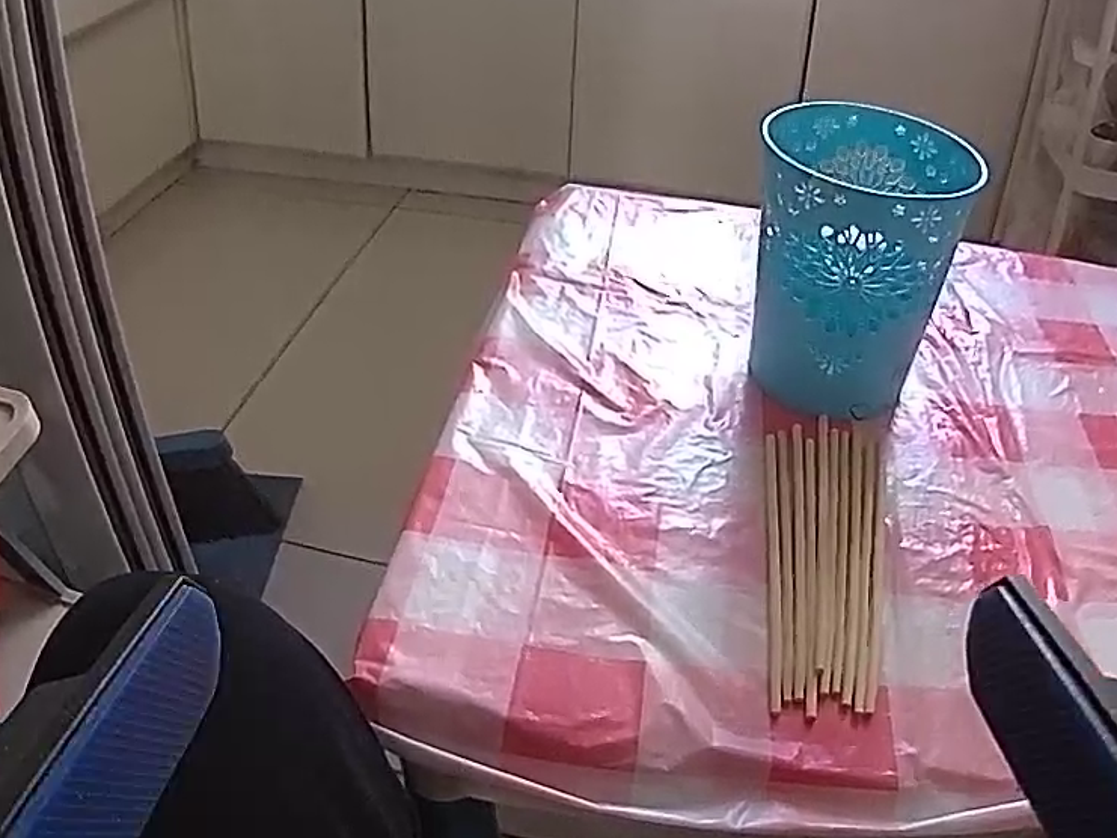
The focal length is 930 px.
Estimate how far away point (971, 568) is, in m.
0.44
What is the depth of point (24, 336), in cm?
45.7
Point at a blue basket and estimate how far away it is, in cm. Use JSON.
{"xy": [864, 205], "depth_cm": 44.9}
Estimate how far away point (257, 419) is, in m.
1.14
